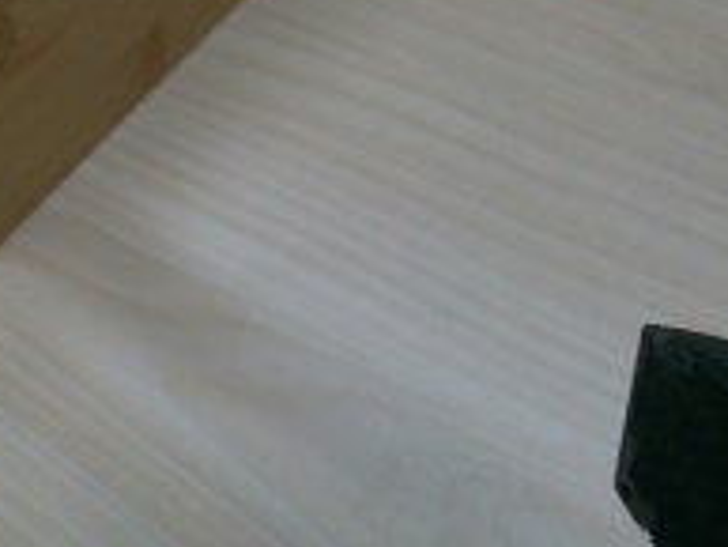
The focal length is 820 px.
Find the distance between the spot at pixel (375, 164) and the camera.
25.5 cm.

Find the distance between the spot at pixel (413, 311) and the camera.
22.8 cm.

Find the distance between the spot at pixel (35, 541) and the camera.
18.3 cm.

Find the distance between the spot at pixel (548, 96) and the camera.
27.6 cm.

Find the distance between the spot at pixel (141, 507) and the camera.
19.1 cm.

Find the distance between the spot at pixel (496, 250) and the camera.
24.1 cm.

